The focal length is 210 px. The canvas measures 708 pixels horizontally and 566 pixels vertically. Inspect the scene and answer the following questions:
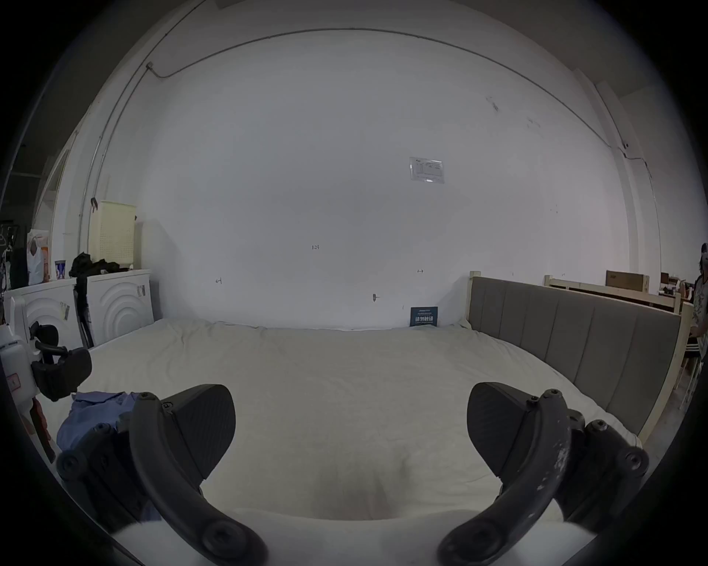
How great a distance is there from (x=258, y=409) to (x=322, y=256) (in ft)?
2.88

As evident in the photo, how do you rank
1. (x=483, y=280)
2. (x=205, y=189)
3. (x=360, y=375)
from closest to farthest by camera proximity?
(x=360, y=375)
(x=483, y=280)
(x=205, y=189)

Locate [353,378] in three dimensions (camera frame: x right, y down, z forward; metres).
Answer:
(-0.003, 0.306, 0.628)

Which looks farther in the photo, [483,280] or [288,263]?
[288,263]

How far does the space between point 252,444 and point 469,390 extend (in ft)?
1.94

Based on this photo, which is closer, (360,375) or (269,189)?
(360,375)

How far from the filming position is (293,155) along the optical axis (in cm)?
110.4

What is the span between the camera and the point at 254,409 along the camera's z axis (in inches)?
17.32

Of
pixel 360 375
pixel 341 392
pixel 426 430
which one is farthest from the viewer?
pixel 360 375

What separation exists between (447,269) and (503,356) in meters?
0.67

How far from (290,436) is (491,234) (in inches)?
59.25

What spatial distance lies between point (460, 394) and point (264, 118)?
71.30 inches

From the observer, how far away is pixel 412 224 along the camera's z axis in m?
1.18

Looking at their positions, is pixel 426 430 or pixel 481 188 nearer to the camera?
pixel 426 430

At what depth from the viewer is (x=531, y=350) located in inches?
23.00

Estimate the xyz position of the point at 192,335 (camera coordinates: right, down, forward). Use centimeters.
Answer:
(-83.2, 26.7, 84.9)

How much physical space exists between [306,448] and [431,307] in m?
1.07

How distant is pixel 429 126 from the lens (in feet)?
3.63

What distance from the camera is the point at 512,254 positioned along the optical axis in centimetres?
121.3

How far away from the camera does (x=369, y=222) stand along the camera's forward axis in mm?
1166

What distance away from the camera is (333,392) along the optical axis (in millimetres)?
553

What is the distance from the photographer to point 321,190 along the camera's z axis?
1137 mm

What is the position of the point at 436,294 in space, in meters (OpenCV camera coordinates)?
(0.500, 0.067, 1.220)
